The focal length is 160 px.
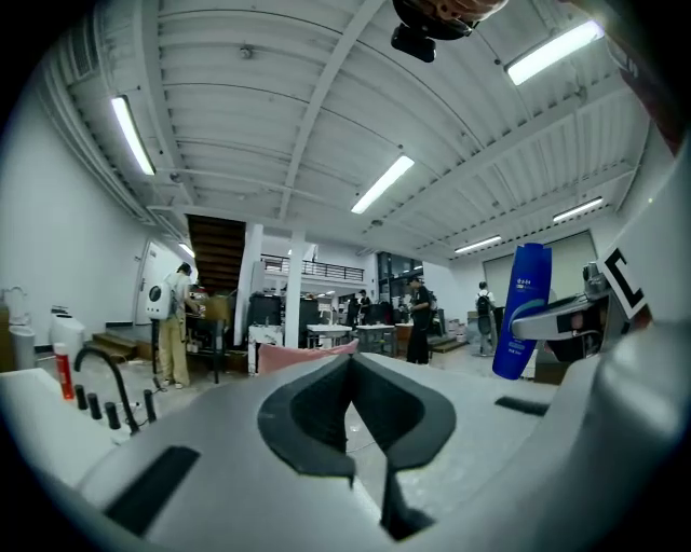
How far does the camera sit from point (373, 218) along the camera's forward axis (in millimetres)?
3211

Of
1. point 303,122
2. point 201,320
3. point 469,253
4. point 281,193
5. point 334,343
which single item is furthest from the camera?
point 469,253

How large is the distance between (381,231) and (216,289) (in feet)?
15.027

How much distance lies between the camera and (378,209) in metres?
2.918

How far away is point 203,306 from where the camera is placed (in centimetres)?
199.2

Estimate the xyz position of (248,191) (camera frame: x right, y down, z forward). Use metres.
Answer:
(-1.652, -1.351, 2.327)

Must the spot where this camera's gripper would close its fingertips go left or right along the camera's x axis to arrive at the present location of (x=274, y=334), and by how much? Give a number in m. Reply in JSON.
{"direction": "left", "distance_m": 1.023}

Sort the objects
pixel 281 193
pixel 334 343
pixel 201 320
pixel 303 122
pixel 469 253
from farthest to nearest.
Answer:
1. pixel 469 253
2. pixel 334 343
3. pixel 281 193
4. pixel 201 320
5. pixel 303 122

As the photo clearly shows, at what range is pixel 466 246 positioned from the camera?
3612 millimetres

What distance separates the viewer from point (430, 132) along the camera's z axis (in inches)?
53.49

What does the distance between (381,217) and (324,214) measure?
1.140m

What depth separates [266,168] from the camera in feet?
6.291

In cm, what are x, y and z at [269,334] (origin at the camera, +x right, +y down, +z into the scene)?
(-108.2, 87.9, 205.0)

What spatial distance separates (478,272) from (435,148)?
4090mm

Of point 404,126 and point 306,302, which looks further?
point 306,302

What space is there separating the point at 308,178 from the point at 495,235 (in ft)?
13.829

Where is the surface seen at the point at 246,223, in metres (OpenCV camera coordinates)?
(-2.160, -1.032, 3.098)

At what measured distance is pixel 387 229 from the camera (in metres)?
3.607

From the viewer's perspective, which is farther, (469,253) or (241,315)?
(469,253)

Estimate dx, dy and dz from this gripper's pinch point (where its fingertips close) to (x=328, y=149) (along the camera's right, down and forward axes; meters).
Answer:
(-0.235, -1.544, 1.589)

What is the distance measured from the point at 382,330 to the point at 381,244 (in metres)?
2.062

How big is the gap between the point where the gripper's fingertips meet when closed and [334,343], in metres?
3.276

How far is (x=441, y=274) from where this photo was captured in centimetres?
513.5

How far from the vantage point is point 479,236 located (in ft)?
10.871

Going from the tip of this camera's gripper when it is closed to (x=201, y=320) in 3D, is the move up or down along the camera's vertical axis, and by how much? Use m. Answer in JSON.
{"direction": "down", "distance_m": 0.605}

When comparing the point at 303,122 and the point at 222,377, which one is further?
the point at 222,377

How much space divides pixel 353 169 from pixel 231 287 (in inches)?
162.95
